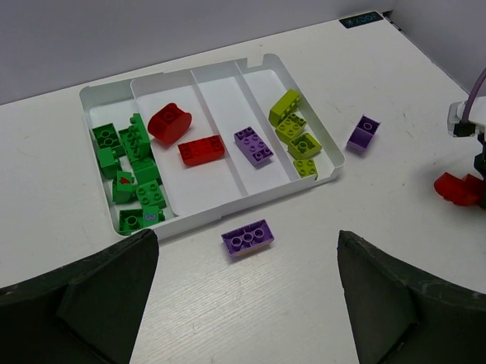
Question: If the screen darkens row by row starting at the top, which of the purple lego located at (252, 237) or the yellow-green brick located at (286, 105) goes dark first?
Answer: the yellow-green brick

Question: If the gripper and the red lego located at (199, 152) were listed in the camera's left-to-right order, would the red lego located at (199, 152) come last?
Answer: no

Question: Viewing this image upside down (turned, not mirrored), which side of the red lego located at (199, 152) is the yellow-green brick located at (286, 105) on, left or right?
Answer: left

